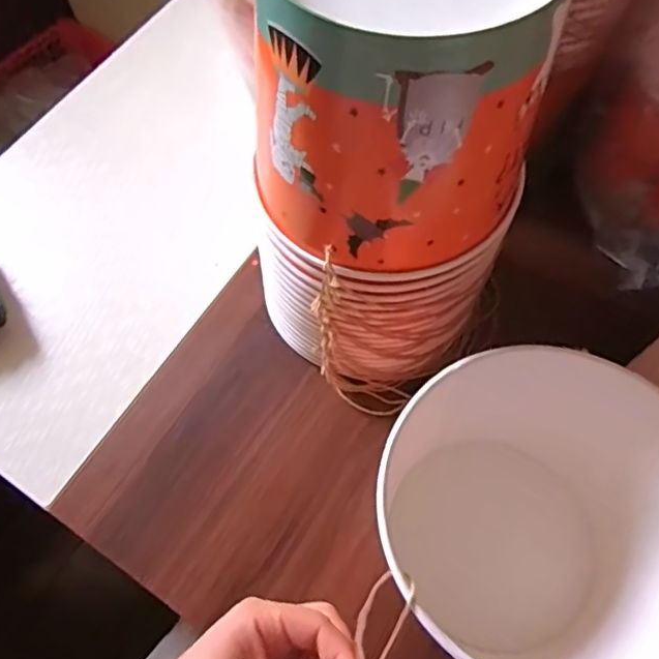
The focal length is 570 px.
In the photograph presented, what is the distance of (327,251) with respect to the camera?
12.00 inches

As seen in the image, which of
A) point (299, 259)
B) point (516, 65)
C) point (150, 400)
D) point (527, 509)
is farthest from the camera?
point (150, 400)

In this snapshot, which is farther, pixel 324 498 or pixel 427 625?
pixel 324 498

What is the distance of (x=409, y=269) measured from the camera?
1.046 ft

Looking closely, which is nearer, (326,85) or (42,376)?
(326,85)

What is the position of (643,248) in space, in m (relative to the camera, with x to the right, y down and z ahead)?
(0.255, -0.066, 0.491)

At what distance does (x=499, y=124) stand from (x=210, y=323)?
0.949 ft

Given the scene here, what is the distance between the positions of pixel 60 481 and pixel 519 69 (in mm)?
388

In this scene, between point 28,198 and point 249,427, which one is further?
point 28,198

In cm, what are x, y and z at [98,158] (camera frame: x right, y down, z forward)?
(-23.4, -17.3, 56.8)

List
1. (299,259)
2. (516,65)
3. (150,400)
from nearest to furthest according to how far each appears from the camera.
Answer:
(516,65)
(299,259)
(150,400)

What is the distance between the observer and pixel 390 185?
0.266m

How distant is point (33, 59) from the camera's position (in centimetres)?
99.6

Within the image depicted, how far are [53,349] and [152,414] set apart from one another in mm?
106

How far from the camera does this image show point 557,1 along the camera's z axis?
0.726 ft

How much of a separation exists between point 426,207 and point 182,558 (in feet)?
0.927

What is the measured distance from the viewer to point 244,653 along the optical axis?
27.7cm

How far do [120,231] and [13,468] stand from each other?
0.230 m

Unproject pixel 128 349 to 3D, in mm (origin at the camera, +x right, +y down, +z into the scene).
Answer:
(-165, 16, 461)

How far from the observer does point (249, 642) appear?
279mm

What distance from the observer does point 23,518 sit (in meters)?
1.192

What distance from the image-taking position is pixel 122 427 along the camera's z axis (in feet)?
1.403

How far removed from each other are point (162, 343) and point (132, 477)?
11.0 cm
